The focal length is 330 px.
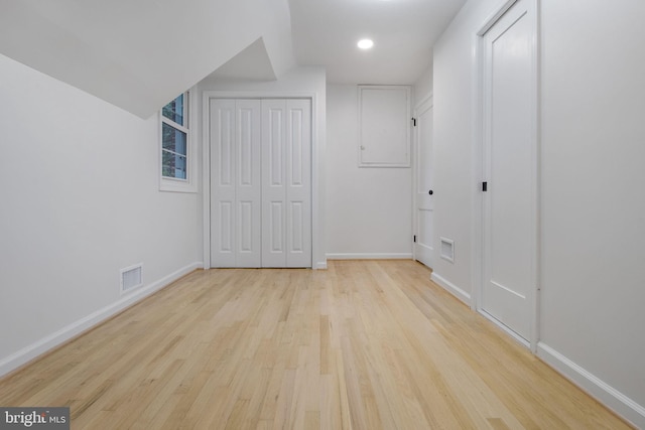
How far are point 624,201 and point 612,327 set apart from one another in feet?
1.56

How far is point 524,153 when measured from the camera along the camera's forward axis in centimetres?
184

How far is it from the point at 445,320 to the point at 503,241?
2.08 ft

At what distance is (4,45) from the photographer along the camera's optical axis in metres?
1.38

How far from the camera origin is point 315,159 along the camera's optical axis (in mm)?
3857

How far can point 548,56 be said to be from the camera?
1.61 meters

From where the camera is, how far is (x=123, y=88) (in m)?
2.03

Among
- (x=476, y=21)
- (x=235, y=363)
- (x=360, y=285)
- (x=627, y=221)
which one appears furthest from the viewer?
(x=360, y=285)

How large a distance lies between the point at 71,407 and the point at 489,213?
2425 mm

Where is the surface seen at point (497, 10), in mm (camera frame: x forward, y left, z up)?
(2100, -1114, 1303)

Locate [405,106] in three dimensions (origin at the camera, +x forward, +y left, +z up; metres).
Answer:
(4.52, -1.14, 1.49)

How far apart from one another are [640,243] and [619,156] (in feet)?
1.07

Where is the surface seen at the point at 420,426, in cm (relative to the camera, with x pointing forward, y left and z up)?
(112, -33, -72)

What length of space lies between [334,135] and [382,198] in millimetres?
1100

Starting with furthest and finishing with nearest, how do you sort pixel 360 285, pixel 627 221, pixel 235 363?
pixel 360 285
pixel 235 363
pixel 627 221

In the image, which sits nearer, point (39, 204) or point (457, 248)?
point (39, 204)

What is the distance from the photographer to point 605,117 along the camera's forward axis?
129cm

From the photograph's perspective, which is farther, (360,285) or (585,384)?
(360,285)

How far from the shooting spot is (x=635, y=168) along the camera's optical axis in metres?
1.16

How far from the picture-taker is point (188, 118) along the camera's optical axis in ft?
12.3

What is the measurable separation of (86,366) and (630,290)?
2274 mm

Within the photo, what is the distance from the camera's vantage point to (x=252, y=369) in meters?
1.52

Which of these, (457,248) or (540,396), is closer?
(540,396)
